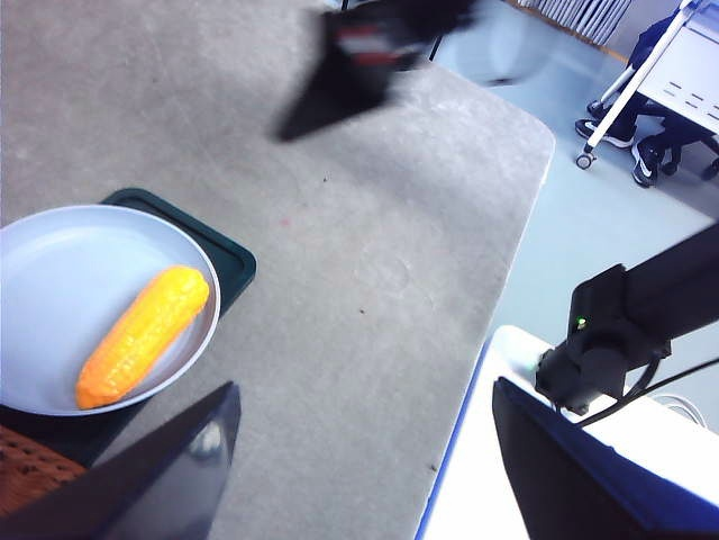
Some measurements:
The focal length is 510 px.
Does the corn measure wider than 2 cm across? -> Yes
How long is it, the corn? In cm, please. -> 14 cm
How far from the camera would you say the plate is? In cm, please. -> 46 cm
